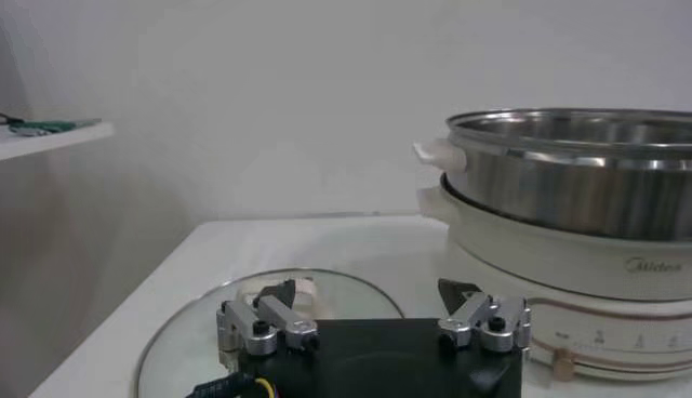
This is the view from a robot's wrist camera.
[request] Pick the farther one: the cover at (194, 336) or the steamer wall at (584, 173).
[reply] Probably the cover.
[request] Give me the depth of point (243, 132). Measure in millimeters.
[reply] Roughly 678mm from the viewpoint.
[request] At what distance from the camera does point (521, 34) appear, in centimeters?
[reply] Somewhere near 62.1cm.
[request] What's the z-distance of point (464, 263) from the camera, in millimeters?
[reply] Around 384mm.
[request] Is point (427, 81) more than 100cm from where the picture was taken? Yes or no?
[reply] no
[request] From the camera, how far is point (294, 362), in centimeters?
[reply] I'd say 14.3cm.
